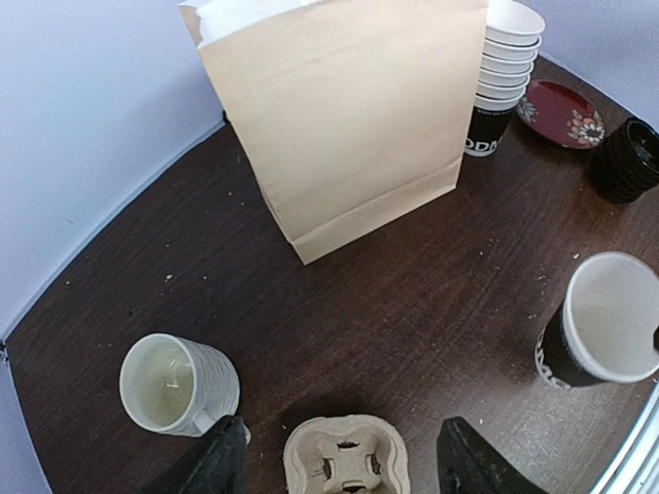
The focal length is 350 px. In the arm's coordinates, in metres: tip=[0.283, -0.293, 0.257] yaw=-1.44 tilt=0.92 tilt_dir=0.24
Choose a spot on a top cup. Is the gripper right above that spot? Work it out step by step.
Top cup: at (516, 25)
Going straight down, the gripper lands at: (373, 429)
Gap right in the image ≈ 0.170 m
Gap up in the image ≈ 0.337 m
Image right, in the arm's axes = (cos(yaw), sin(yaw)) = (cos(-1.44), sin(-1.44)) = (0.130, -0.991)
Image up, in the arm's axes = (-sin(yaw), cos(yaw)) = (0.991, 0.130)
Move = gap right × image right + gap up × image up = 0.170 × (0.130, -0.991) + 0.337 × (0.991, 0.130) = (0.356, -0.125) m
New position = tip + move = (0.283, -0.293) + (0.356, -0.125) = (0.639, -0.418) m
Distance to move = √(0.356² + (-0.125)²) = 0.377 m
Lined up (within 0.02 m)? 0.377 ≥ 0.02, so no
